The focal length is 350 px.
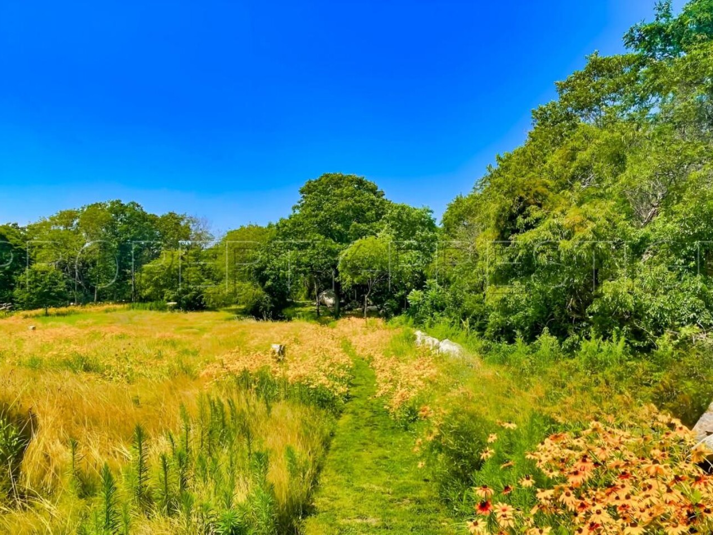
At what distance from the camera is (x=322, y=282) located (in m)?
23.7

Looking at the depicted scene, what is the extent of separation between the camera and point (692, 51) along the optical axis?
9.09 metres

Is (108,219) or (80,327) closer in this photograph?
(80,327)

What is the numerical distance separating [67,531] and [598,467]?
3980 mm

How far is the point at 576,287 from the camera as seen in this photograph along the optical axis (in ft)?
28.0

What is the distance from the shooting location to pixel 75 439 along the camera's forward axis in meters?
3.82

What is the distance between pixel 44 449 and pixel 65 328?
13001 mm

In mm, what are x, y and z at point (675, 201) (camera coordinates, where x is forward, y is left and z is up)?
(7856, -7180, 1491)

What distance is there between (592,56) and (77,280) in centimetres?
4201

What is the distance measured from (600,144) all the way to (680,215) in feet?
13.2

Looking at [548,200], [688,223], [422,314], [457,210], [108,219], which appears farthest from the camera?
[108,219]

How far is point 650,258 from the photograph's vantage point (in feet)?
25.1

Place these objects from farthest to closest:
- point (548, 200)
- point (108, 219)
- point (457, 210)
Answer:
point (108, 219), point (457, 210), point (548, 200)

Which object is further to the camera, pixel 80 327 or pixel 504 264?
pixel 80 327

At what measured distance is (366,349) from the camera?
10374mm

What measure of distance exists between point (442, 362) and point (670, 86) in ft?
32.7

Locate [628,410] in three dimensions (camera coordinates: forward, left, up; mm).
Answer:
(3590, -2803, -1466)

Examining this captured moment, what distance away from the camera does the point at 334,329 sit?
14708mm

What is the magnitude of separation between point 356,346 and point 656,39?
15510 millimetres

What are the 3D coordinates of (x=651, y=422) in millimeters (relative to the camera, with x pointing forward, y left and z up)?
(2892, -2448, -1283)

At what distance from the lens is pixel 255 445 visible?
421 centimetres

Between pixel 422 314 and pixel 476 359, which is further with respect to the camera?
pixel 422 314

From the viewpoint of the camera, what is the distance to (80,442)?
3886 millimetres
